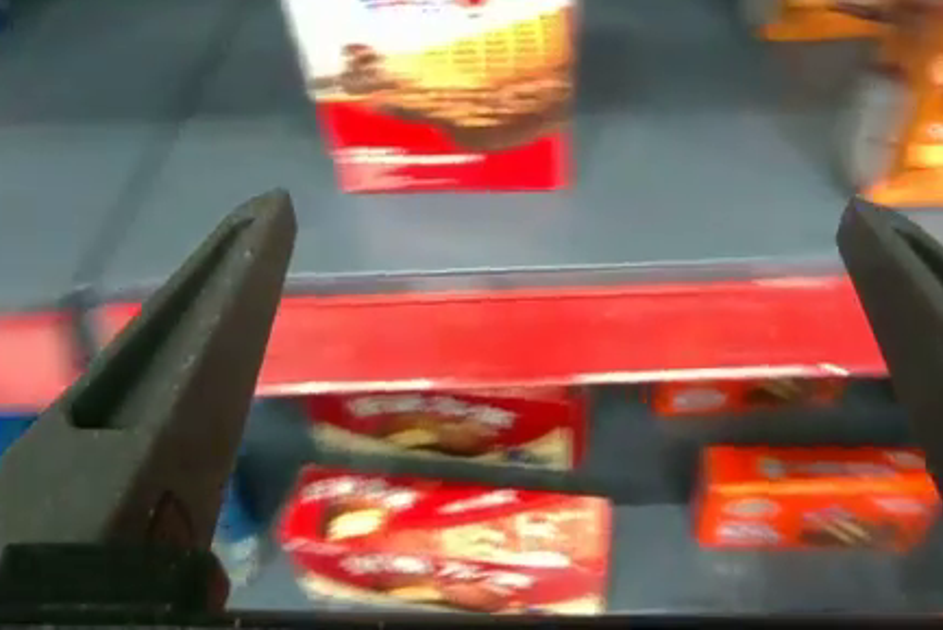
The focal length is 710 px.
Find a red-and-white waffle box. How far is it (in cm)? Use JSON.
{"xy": [493, 426], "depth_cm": 65.5}
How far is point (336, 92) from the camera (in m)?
0.309
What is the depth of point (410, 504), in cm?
55.3
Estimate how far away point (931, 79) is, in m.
0.275
